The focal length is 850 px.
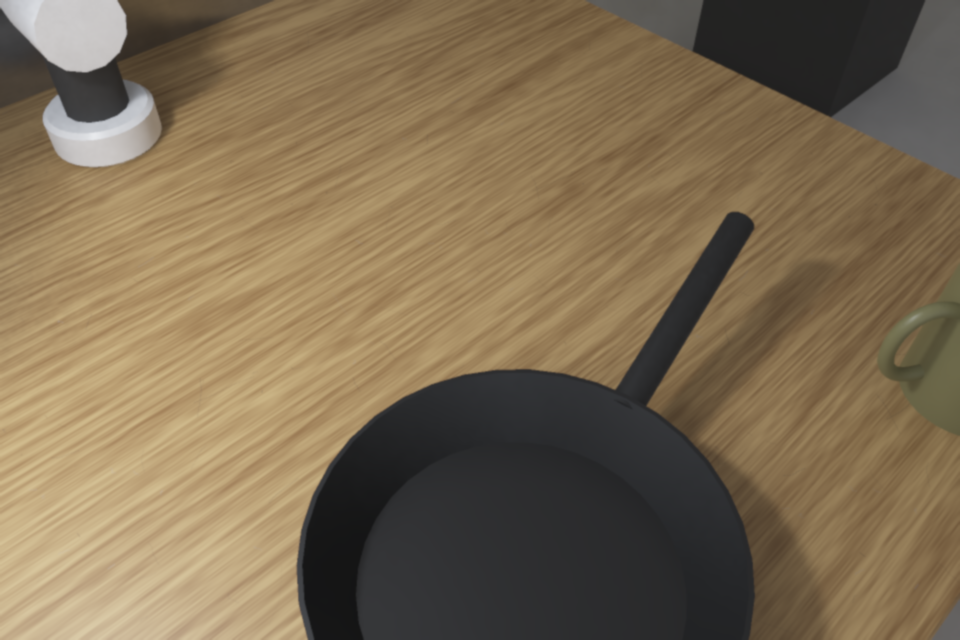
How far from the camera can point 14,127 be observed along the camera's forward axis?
0.778 meters

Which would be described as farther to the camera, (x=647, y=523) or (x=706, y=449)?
(x=706, y=449)

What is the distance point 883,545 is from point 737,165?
0.365 m

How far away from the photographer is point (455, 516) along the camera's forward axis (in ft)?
1.676

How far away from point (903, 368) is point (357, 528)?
0.364 metres

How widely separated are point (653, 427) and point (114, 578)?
0.324 m

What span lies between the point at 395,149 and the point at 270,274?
18.1 centimetres

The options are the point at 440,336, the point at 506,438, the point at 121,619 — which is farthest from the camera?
the point at 440,336

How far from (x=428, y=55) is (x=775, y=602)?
617 millimetres

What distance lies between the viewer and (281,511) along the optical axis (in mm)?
516

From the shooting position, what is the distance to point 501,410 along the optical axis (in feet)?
1.772

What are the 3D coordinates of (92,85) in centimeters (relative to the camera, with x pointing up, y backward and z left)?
(19.3, -70.2, 31.8)

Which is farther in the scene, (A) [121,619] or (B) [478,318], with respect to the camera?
(B) [478,318]

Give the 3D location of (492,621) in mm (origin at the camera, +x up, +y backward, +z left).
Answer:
(-165, -468, -7)

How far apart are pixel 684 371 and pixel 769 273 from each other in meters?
0.127

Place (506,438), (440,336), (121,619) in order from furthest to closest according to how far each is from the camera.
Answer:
(440,336)
(506,438)
(121,619)

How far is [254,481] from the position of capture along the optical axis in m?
0.530

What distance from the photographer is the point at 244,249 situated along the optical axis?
2.204 feet

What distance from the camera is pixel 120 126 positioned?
72.2 centimetres

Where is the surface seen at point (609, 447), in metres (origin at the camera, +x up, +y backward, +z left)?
(-0.079, -0.531, -0.081)

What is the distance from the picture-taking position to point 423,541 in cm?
49.9

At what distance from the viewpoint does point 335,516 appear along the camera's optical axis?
1.580 ft

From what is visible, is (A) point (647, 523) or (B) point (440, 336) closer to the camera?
(A) point (647, 523)
